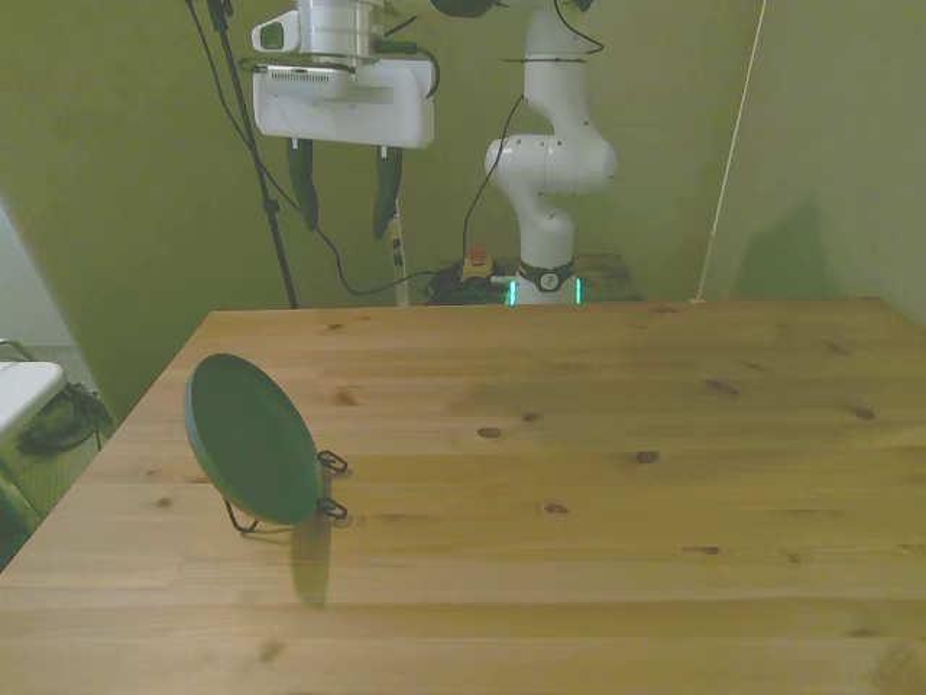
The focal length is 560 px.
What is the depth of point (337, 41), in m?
0.523
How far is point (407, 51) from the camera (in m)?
0.536
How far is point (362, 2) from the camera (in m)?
0.519
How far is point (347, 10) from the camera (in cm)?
51.5
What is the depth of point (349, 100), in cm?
56.1
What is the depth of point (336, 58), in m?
0.541
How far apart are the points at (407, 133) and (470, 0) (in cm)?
14.4
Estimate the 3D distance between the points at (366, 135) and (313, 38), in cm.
9.6
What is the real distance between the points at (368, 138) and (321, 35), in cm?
9.7
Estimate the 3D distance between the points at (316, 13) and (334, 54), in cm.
3.6
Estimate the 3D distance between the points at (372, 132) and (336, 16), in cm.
10.3
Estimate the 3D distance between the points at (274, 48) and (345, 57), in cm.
7.5
